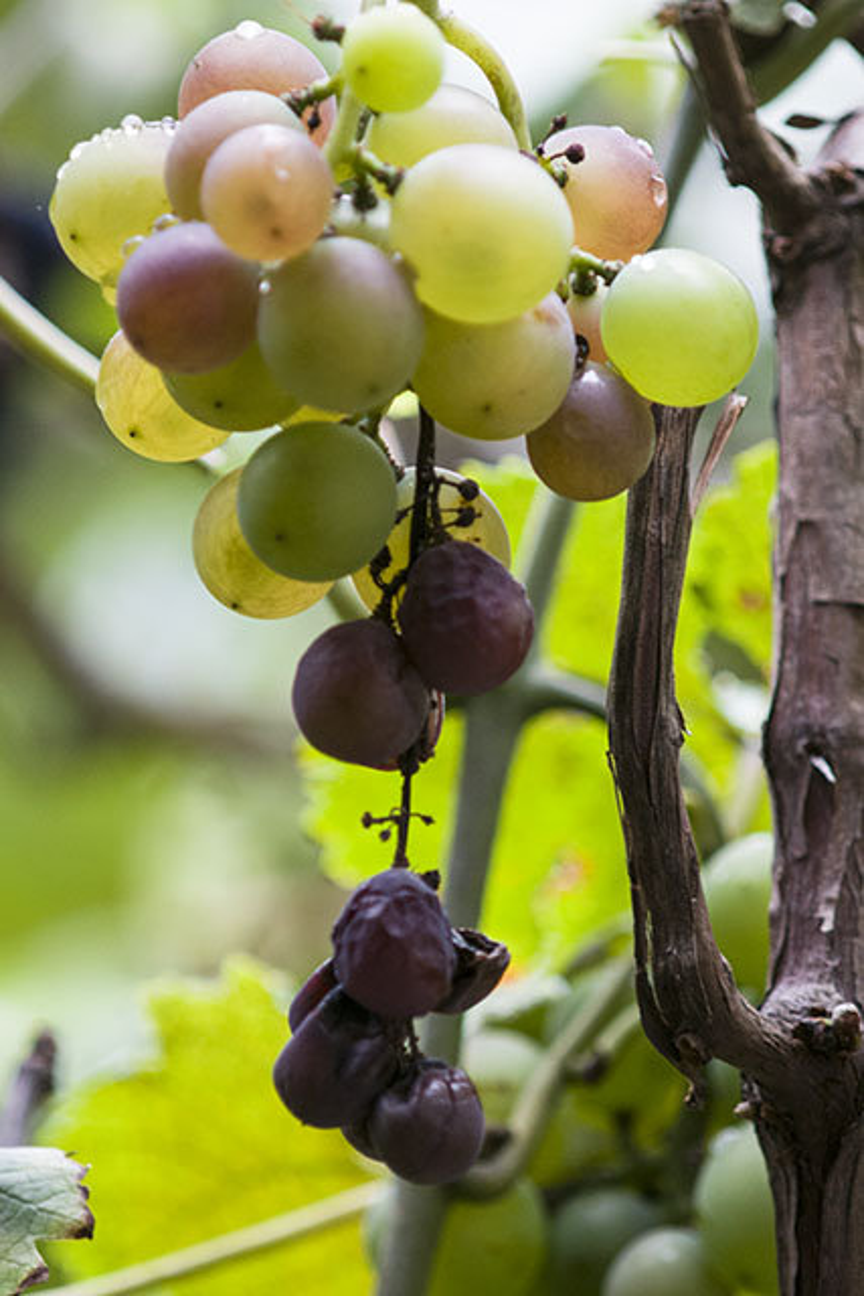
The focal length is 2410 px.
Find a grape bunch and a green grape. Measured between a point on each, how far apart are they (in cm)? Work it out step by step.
Grape bunch: pixel (379, 1035), depth ≈ 27.0 cm
Green grape: pixel (482, 231), depth ≈ 25.2 cm
Offset in the image plane ≈ 8.8 cm
Depth offset = 27.0 − 25.2 = 1.8 cm
Total distance = √(offset in the image plane² + depth offset²) = √(8.8² + 1.8²) = 9.0 cm
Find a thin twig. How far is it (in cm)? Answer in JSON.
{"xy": [717, 446], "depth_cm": 28.8}
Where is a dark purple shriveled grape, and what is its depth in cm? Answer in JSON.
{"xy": [464, 618], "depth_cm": 26.5}
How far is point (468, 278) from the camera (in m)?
0.254
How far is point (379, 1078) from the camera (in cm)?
27.1
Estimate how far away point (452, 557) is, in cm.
26.9
